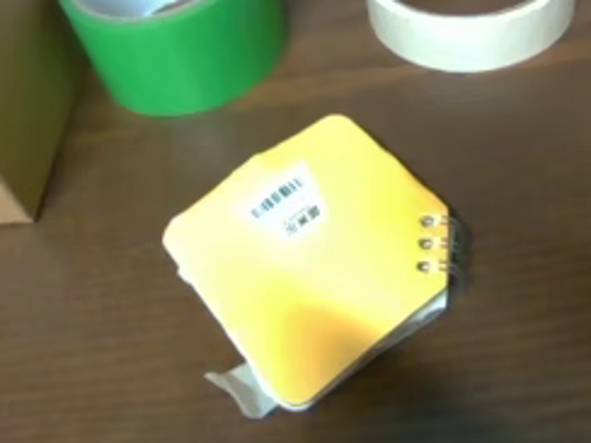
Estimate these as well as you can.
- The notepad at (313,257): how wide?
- 8.1 cm
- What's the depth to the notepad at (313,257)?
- 24.9 cm
